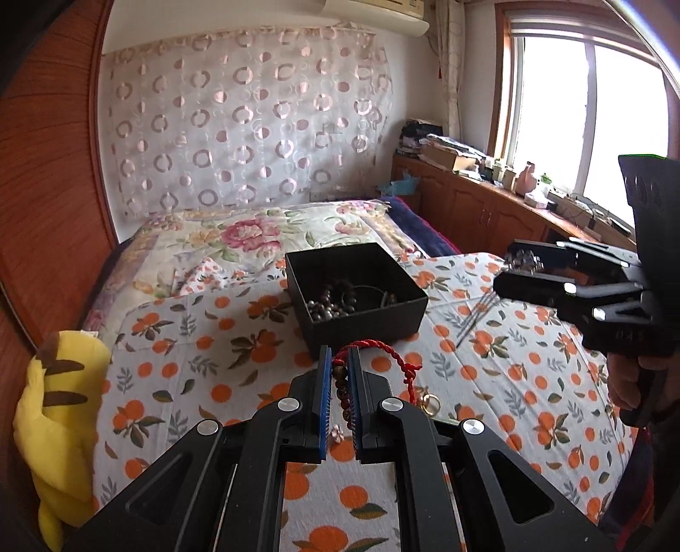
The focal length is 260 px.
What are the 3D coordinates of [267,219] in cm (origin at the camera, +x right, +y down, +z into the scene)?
(-34.9, -33.6, 120.3)

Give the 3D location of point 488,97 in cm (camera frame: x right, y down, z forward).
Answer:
(116.5, -150.3, 138.8)

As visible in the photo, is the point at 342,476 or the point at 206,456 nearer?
the point at 206,456

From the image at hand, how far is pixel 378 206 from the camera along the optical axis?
144.5cm

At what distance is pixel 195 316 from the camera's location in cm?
29.7

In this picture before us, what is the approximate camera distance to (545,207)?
44.51 inches

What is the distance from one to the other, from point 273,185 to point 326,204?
2.733 feet

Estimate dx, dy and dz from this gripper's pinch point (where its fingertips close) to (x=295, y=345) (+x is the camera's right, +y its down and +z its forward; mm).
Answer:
(-48, 27, 146)

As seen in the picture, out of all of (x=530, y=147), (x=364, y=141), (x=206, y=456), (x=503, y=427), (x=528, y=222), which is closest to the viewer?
(x=206, y=456)

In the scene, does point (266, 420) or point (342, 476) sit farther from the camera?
point (342, 476)

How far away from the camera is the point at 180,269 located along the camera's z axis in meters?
0.823

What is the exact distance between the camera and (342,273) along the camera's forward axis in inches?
14.04

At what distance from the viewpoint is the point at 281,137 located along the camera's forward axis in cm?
173.4

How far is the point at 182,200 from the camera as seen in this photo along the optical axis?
1.712 meters

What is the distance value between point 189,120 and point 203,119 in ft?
0.373

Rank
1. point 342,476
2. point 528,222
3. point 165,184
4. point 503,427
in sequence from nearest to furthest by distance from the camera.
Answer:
point 342,476, point 503,427, point 528,222, point 165,184

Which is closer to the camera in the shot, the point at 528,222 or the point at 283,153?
the point at 528,222

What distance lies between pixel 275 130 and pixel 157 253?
4.509 feet

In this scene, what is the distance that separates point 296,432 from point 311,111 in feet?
7.048

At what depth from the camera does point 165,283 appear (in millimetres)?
738

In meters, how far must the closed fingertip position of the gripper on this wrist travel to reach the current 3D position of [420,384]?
0.152

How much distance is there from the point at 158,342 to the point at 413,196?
6.507 feet

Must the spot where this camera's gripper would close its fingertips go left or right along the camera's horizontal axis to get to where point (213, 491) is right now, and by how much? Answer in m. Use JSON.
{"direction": "left", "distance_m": 0.032}

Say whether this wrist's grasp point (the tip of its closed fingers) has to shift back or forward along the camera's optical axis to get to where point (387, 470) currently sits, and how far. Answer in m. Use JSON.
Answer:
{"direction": "forward", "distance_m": 0.042}

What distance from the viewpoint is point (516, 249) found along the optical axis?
0.175 meters

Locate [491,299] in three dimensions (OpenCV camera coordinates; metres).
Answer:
(0.239, 0.016, 0.361)

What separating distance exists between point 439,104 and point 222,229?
2.093 m
